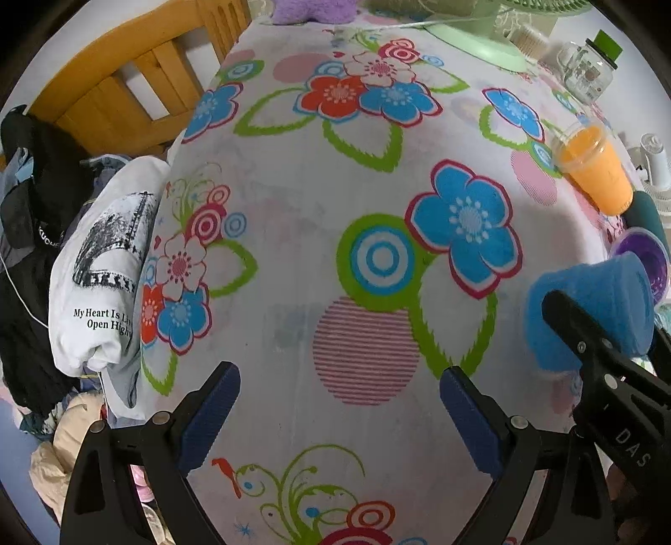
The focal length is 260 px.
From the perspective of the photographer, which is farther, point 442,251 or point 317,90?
point 317,90

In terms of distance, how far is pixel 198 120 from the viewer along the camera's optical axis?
168 mm

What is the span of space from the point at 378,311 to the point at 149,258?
158mm

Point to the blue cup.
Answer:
(607, 297)

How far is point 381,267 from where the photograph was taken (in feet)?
0.467

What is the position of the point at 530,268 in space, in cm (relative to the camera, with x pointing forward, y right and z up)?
(14.2, 13.4, 1.7)

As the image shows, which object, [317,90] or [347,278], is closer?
[347,278]

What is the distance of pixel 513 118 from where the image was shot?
17.0cm

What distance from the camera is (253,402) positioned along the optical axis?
0.423ft

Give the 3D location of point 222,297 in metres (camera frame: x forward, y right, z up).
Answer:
(0.140, -0.067, -0.003)

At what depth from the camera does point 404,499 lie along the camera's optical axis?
0.382 ft

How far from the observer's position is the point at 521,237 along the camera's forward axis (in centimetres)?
14.6

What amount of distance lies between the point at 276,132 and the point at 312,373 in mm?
168

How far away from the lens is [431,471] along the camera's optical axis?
0.120 metres

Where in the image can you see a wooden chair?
(126, 84)

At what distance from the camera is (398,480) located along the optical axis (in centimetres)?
11.9

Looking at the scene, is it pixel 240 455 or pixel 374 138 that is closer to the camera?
pixel 240 455

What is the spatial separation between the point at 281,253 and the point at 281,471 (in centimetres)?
12.8

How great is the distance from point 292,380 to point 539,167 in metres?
0.262
